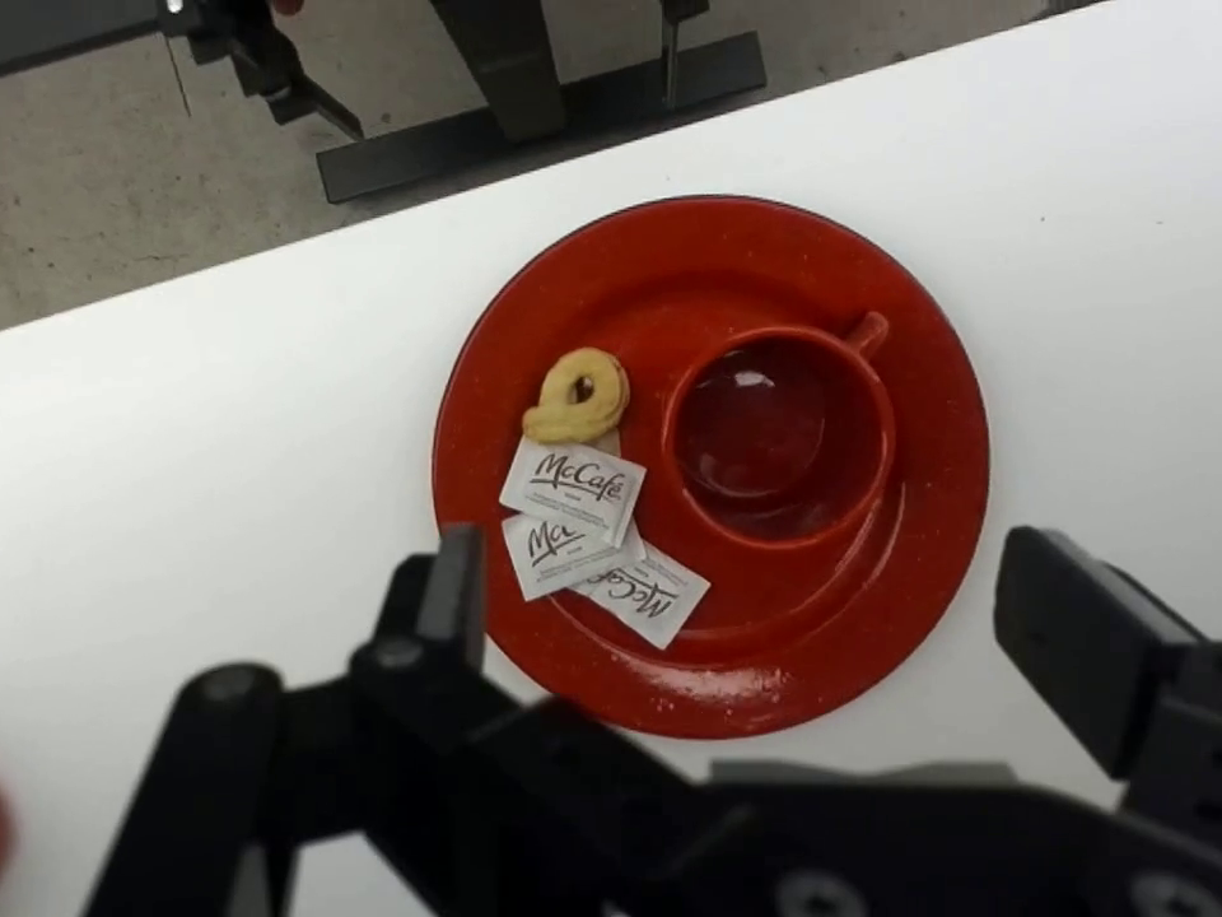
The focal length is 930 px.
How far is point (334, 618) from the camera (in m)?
0.497
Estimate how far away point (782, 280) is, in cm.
43.8
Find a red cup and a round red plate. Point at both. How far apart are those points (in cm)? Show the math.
Red cup: pixel (779, 434), depth: about 45.4 cm
Round red plate: pixel (484, 422), depth: about 45.8 cm
Offset in the image plane: about 14.4 cm
Depth offset = 45.8 - 45.4 = 0.4 cm
Straight-line distance = sqrt(offset in the image plane^2 + depth offset^2) = sqrt(14.4^2 + 0.4^2) = 14.4 cm
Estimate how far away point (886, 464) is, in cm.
39.3
